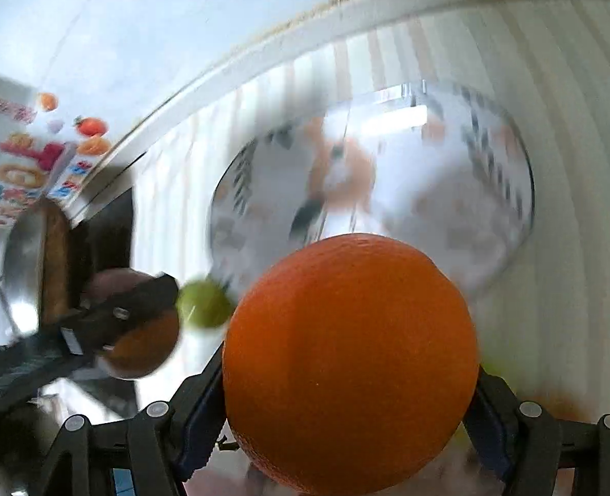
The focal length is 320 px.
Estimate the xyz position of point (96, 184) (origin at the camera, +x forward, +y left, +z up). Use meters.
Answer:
(0.570, 0.455, 0.140)

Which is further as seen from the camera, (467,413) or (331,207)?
(331,207)

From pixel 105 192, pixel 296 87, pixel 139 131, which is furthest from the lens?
pixel 105 192

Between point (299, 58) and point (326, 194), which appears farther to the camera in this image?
point (299, 58)

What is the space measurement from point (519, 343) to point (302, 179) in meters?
0.22

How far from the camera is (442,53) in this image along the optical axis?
0.737ft

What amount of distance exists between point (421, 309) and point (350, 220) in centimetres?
17.3

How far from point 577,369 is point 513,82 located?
223 millimetres

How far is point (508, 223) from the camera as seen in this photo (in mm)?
168

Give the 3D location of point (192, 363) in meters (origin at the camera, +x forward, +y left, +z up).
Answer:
(0.340, 0.136, -0.133)

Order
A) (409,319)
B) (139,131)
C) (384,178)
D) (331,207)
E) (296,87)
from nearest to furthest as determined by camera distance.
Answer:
(409,319) → (384,178) → (331,207) → (296,87) → (139,131)

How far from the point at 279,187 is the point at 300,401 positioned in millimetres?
235

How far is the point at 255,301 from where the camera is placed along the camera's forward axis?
0.292 ft

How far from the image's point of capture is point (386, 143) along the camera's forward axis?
0.23 m

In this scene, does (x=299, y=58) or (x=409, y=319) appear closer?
(x=409, y=319)

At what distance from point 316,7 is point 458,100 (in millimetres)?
185

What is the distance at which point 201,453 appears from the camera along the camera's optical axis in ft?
0.24

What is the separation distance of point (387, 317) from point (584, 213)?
0.19 m

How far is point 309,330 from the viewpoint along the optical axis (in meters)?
0.08

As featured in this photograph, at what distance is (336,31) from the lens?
276 mm

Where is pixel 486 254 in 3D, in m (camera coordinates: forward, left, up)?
(0.176, -0.113, -0.003)

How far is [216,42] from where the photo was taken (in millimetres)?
298

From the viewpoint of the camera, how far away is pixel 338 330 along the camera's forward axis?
0.243ft
